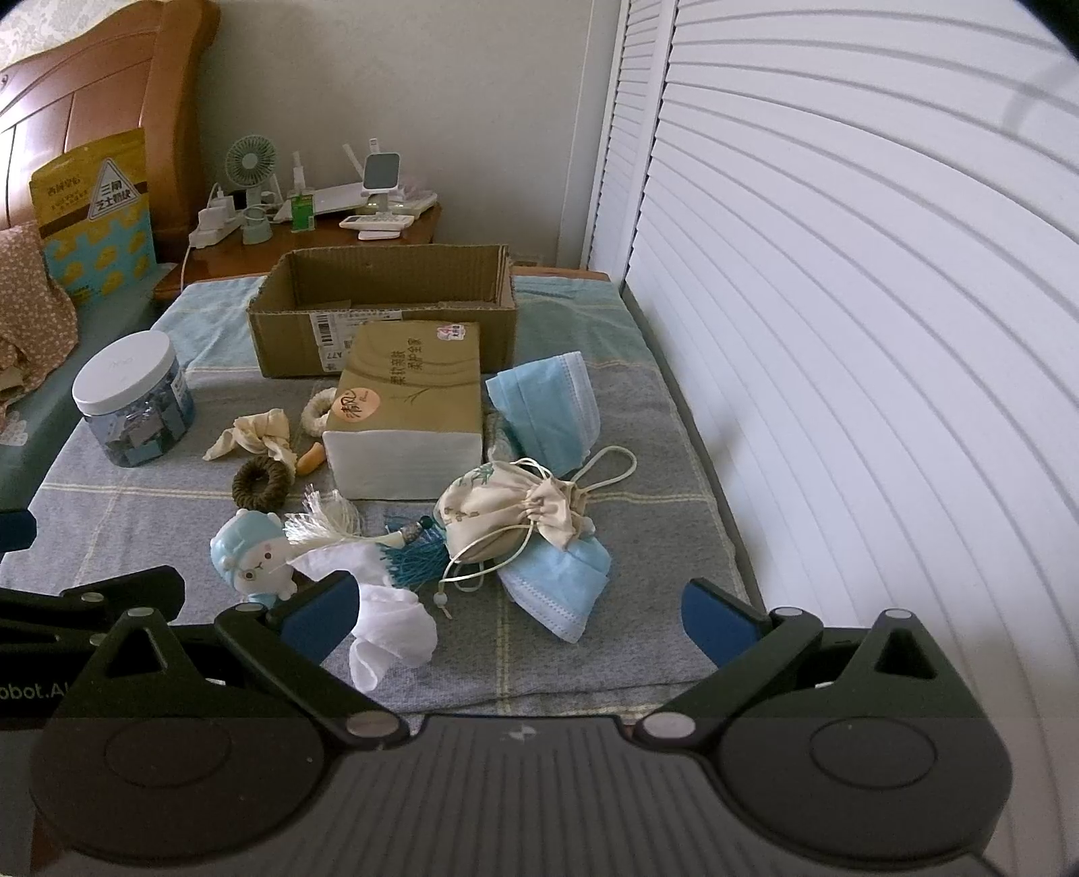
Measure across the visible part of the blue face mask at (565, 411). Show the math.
Physical span ≈ 5.4 cm
Opposite edges: (511, 430), (595, 402)
Span in pixels = √((595 − 511)² + (430 − 402)²) = 89 px
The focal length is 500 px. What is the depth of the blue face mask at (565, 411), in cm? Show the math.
Distance = focal length × physical span ÷ span in pixels = 500 × 5.4 ÷ 89 = 30.3 cm
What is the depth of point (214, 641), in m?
0.074
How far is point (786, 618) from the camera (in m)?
0.087
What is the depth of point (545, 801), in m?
0.043
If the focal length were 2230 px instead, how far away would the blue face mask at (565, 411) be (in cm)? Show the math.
Distance = focal length × physical span ÷ span in pixels = 2230 × 5.4 ÷ 89 = 135.3 cm
